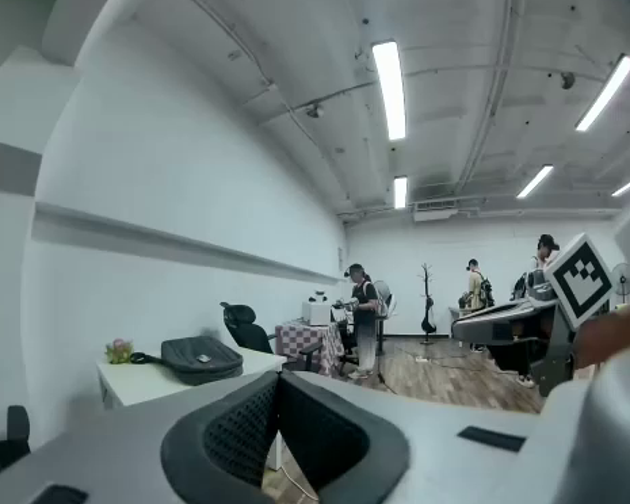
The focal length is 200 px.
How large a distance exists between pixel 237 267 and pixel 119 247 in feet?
3.523

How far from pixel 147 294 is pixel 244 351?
0.725 metres

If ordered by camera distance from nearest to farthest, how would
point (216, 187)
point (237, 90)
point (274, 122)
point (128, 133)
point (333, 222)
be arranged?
point (128, 133) < point (216, 187) < point (237, 90) < point (274, 122) < point (333, 222)

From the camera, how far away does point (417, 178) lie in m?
4.006

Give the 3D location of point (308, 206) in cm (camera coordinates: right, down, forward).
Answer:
(-10.0, -73.9, 331.6)

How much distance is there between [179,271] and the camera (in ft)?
4.098

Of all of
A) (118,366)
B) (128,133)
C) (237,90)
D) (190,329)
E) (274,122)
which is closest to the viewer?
(118,366)

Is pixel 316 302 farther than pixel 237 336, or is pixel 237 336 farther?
pixel 316 302

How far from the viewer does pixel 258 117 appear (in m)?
2.123

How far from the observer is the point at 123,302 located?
84.2cm

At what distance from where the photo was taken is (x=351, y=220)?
5452 millimetres

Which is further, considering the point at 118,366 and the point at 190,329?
the point at 190,329

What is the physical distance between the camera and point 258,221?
199.0 centimetres

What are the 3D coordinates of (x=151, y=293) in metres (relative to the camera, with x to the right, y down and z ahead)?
(-1.031, 0.250, 1.020)

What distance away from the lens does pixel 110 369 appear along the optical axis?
50.1 cm

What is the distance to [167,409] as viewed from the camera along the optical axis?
49mm

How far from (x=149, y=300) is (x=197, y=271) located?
44.3 centimetres

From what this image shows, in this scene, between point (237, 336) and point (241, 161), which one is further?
point (241, 161)

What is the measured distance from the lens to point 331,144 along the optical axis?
3016 mm

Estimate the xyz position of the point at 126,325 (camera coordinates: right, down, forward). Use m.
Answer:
(-1.082, 0.419, 0.829)

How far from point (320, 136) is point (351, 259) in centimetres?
322.3

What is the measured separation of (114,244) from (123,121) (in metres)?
0.753

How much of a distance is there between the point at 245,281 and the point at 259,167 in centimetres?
124.2
